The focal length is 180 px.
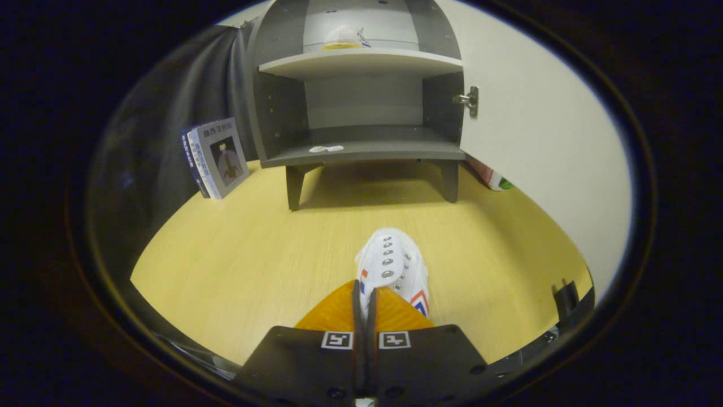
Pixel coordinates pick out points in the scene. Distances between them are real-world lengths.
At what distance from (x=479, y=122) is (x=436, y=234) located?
216 mm

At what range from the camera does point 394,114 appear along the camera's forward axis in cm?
47.8

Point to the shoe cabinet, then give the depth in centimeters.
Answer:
[361, 107], 45.8 centimeters

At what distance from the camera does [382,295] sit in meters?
0.125

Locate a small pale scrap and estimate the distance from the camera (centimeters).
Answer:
(326, 149), 28.0 centimeters

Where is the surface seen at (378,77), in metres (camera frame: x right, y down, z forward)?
(0.036, -0.427, 0.387)

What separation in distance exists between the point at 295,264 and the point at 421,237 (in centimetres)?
20.3

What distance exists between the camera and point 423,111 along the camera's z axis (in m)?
0.469

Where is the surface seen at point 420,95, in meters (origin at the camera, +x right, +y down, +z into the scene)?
(0.162, -0.392, 0.431)

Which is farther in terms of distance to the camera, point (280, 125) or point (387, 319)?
point (280, 125)

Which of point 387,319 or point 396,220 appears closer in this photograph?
point 387,319

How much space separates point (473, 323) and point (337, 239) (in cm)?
25.0

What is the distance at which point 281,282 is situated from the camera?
0.231m

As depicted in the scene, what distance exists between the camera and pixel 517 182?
0.529 ft

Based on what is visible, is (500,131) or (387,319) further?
(500,131)

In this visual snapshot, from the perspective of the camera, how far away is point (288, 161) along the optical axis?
267 mm

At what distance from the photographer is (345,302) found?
11.4cm

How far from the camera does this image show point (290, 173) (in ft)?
1.047

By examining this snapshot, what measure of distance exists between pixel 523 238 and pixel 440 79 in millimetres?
425

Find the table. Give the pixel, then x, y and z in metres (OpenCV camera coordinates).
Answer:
(237, 254), at (-0.231, 0.090, 0.267)
